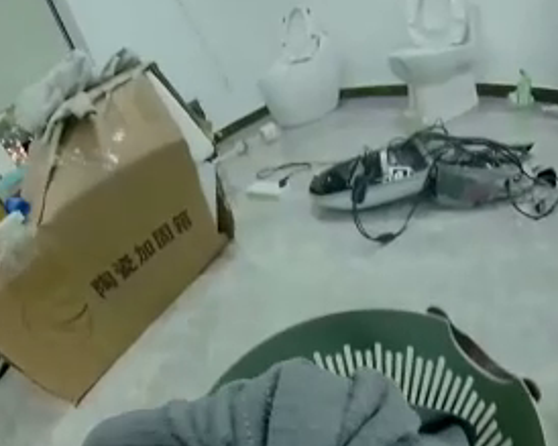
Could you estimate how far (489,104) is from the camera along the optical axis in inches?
66.45

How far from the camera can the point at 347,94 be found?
2.479 m

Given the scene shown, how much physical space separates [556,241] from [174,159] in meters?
1.087

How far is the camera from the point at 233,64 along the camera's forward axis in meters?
2.530

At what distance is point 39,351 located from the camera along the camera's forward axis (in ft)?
2.087

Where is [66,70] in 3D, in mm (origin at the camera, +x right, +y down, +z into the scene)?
(-559, -435, 727)

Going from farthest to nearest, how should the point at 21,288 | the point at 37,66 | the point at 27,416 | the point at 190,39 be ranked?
1. the point at 190,39
2. the point at 37,66
3. the point at 27,416
4. the point at 21,288

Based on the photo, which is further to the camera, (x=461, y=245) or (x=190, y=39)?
(x=190, y=39)

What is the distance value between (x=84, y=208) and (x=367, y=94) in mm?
2258

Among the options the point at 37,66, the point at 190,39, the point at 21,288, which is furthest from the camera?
the point at 190,39

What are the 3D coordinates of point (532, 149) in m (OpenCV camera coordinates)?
(1.081, -0.374, 1.130)

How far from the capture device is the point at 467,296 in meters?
0.635

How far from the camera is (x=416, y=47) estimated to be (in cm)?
162.9

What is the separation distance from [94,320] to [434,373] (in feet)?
2.727

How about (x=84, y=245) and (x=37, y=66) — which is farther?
(x=37, y=66)

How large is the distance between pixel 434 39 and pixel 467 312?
160.1 cm

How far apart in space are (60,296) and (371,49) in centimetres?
239.6

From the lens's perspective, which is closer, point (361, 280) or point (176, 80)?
point (361, 280)

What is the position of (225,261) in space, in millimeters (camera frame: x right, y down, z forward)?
(-189, 131, 1059)

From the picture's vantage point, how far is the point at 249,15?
249.3 cm

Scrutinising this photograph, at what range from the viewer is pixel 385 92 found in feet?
7.489

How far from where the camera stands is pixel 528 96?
151.1cm

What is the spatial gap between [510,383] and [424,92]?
5.196 feet
